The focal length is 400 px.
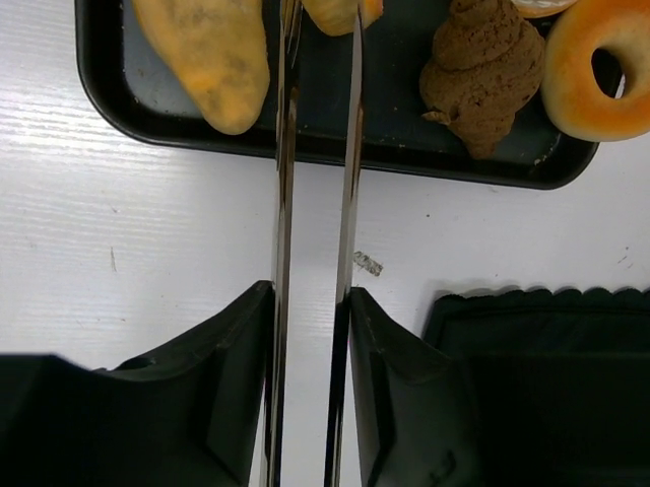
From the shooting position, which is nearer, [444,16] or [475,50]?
[475,50]

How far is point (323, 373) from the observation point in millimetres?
328

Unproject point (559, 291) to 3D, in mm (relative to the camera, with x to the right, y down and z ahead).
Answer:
(215, 41, 364)

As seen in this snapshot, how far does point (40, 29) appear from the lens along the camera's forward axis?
207 mm

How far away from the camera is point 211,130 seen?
0.23 m

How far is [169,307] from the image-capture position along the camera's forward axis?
0.28 meters

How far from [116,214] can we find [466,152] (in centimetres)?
24.0

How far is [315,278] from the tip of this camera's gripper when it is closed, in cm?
14.8

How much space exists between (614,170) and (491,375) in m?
0.39

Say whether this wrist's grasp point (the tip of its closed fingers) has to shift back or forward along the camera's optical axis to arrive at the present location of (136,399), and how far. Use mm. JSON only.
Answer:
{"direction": "back", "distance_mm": 103}

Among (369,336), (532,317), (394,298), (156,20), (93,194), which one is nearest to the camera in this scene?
(369,336)

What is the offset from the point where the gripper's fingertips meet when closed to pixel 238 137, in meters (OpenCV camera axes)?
(-0.046, -0.082, 0.088)

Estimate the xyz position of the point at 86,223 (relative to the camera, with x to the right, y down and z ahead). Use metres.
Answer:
(-0.147, -0.015, 0.244)

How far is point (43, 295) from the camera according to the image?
251mm

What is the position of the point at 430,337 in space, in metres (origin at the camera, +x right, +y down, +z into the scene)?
(0.087, 0.074, 0.329)

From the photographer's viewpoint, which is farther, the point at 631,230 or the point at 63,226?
the point at 631,230

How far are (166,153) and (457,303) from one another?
242 millimetres

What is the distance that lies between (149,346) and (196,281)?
0.195ft

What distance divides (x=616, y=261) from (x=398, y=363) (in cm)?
39.4

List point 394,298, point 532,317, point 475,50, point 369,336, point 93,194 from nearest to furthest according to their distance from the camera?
point 369,336 < point 475,50 < point 93,194 < point 394,298 < point 532,317

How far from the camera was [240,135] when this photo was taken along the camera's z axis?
0.24 metres

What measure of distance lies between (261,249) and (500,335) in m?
0.23

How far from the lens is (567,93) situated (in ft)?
0.85

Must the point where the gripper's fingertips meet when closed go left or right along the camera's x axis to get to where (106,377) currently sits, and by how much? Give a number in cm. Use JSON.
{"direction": "left", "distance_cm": 1.7}

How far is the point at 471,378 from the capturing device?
3.3cm

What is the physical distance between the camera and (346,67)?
252mm
